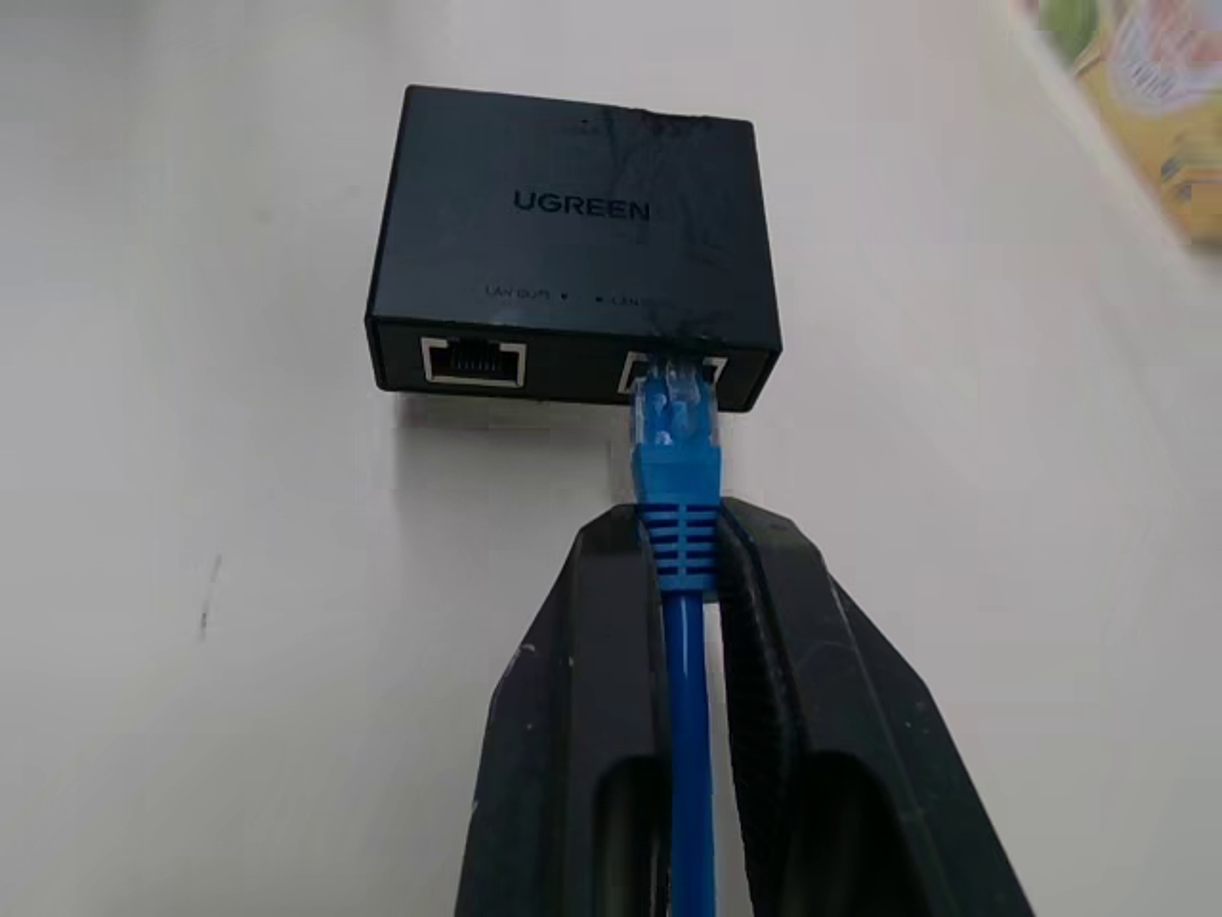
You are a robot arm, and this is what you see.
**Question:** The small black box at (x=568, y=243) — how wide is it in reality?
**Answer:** 2.1 in

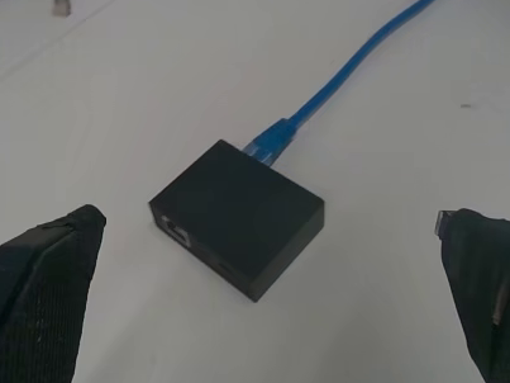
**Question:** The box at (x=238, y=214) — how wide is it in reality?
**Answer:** 2.3 in

